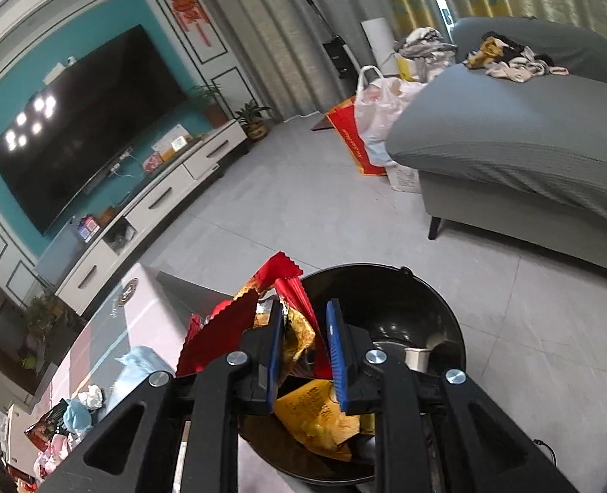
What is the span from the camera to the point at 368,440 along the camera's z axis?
0.825 feet

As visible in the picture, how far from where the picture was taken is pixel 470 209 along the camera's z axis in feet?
1.85

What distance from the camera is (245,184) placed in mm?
1707

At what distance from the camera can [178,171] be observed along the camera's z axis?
1.78 m

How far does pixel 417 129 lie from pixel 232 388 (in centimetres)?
59.5

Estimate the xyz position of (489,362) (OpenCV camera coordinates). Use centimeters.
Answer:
(42.4, 27.0, 45.0)

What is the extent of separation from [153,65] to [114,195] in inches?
45.09

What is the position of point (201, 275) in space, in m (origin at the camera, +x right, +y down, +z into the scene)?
(-0.486, 0.139, 1.191)

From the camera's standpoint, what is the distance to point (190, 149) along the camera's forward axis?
1817 millimetres

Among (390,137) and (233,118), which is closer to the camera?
(390,137)

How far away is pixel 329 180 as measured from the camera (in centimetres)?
127.0

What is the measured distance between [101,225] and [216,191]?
0.94 m

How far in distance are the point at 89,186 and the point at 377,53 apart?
2.25 meters

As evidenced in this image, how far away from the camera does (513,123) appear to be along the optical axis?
335 mm

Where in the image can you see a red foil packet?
[243, 326]

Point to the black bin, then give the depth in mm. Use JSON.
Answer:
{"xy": [418, 301], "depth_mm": 237}

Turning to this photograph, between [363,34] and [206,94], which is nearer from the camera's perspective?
[363,34]

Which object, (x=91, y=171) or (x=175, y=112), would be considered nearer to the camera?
(x=91, y=171)

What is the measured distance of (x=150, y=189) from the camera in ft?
5.50
